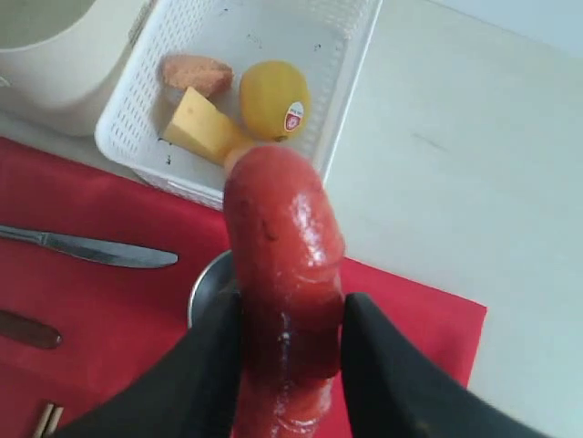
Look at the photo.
To get the cheese wedge out of the picture by the longest sideways route, do I slide it left or right?
right
To centre the cheese wedge in the frame, would a right or left pan of the camera help?
left
